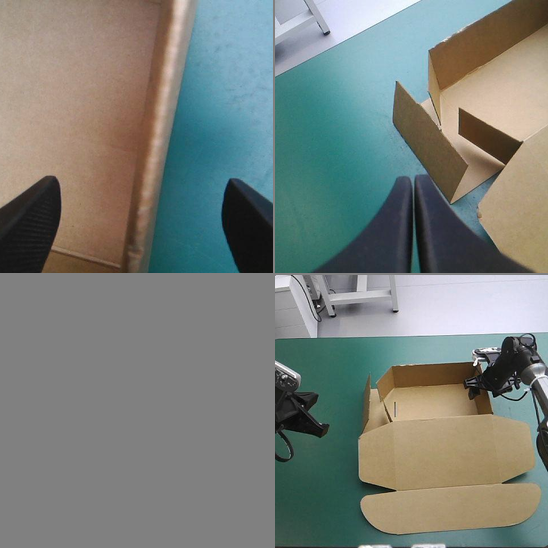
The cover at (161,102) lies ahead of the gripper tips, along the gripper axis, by 6.4 centimeters.
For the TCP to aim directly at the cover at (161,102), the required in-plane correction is 1.2 centimeters to the right and 2.4 centimeters up.
